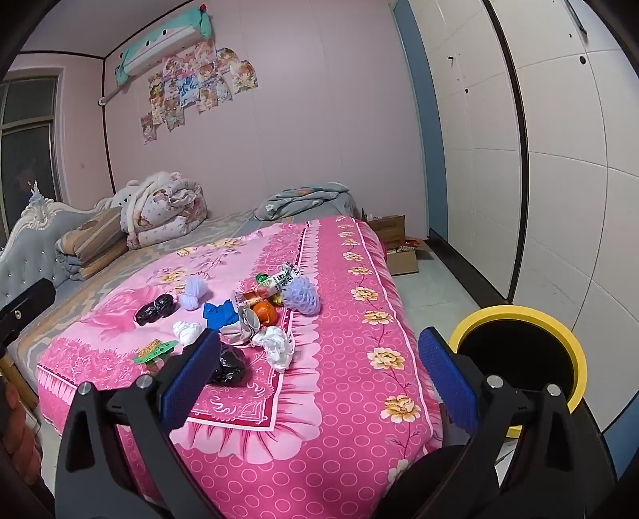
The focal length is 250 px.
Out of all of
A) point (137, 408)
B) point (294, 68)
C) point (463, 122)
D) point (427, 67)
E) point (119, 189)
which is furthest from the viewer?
point (119, 189)

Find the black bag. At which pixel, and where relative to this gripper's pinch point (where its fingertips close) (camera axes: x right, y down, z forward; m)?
(230,365), offset (-0.111, 0.092, 0.133)

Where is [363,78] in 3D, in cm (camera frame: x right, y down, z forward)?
(31.5, -135.2, 145.1)

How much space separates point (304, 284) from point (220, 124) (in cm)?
183.9

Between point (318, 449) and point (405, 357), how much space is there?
18.2 centimetres

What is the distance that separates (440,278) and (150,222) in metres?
2.024

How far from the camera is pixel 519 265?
0.750m

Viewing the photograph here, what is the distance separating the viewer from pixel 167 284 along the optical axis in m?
0.627

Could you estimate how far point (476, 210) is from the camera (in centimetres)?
105.9

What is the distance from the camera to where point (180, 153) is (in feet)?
5.710

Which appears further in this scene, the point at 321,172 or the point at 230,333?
the point at 321,172

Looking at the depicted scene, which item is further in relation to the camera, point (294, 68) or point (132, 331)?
point (294, 68)

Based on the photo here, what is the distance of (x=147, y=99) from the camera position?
1.497 meters

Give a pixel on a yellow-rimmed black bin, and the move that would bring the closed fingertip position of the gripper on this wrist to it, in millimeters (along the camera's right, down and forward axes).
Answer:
(519, 351), offset (404, 152, 221)

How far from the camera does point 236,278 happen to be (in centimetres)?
59.2

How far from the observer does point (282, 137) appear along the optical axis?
168.2 centimetres

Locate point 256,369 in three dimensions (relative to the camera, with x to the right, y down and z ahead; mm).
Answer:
(-87, 147, 297)

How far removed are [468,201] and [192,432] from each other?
4.650 ft

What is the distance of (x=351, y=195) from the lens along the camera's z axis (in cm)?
183.1
